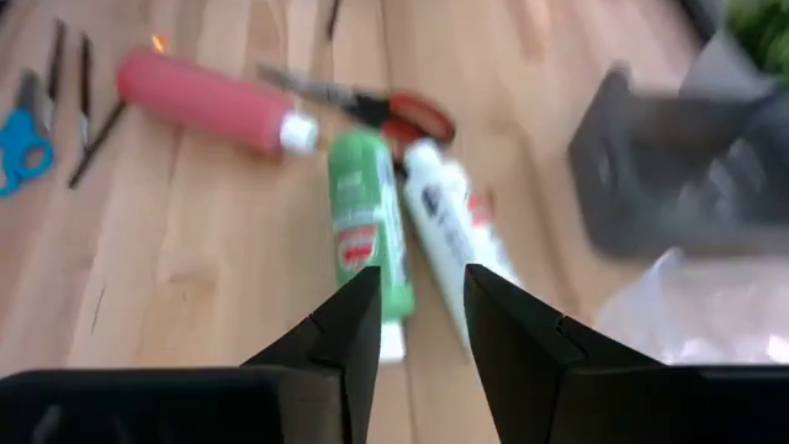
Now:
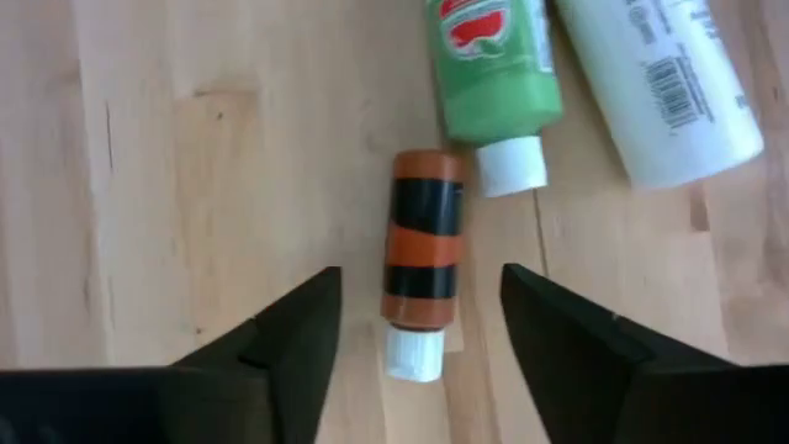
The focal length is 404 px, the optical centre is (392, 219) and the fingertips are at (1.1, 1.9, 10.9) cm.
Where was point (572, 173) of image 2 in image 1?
[433, 350]
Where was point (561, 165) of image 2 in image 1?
[425, 344]
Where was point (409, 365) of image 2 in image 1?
out of view
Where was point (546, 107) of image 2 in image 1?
[399, 304]
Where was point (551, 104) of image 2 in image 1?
[403, 302]
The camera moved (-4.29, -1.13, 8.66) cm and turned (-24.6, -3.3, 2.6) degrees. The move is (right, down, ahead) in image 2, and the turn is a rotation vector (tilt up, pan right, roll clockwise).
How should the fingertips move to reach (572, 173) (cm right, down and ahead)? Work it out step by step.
Same point in image 1: (433, 350)
Lens distortion: small
Corrected for the turn = (433, 350) rotated by (24.6, 3.3, -2.6) degrees = (457, 170)
Shift in x = 457 - 572 = -115 px
Pixels from centre = 457 - 392 = 65 px
Depth = (focal length * move right - pixels from centre * move ahead) / shift = (404 * (-4.29) - 65 * 8.66) / (-115) = (-1733.16 - 562.9) / (-115) = -2296.06 / (-115) = 20.0 cm
Right of the camera = (x - centre x) * depth / focal length = (572 - 392) * 20.0 / 404 = 8.9 cm
Down from the camera = (y - centre y) * depth / focal length = (173 - 219) * 20.0 / 404 = -2.3 cm
From the fingertips = (right, down, depth) - fingertips = (8.9, -2.3, 20.0) - (1.1, 1.9, 10.9) = (7.8, -4.2, 9.1) cm
Is that point where the fingertips would close? no
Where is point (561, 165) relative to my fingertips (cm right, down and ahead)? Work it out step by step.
Same point in image 1: (425, 344)
Lens distortion: small
Corrected for the turn = (425, 344) rotated by (24.6, 3.3, -2.6) degrees = (449, 165)
Shift in x = 449 - 561 = -112 px
Pixels from centre = 449 - 392 = 57 px
Depth = (focal length * move right - pixels from centre * move ahead) / shift = (404 * (-4.29) - 57 * 8.66) / (-112) = (-1733.16 - 493.62) / (-112) = -2226.78 / (-112) = 19.9 cm
Right of the camera = (x - centre x) * depth / focal length = (561 - 392) * 19.9 / 404 = 8.3 cm
Down from the camera = (y - centre y) * depth / focal length = (165 - 219) * 19.9 / 404 = -2.7 cm
From the fingertips = (right, down, depth) - fingertips = (8.3, -2.7, 19.9) - (1.1, 1.9, 10.9) = (7.2, -4.6, 9.0) cm
Is that point where the fingertips would close? no
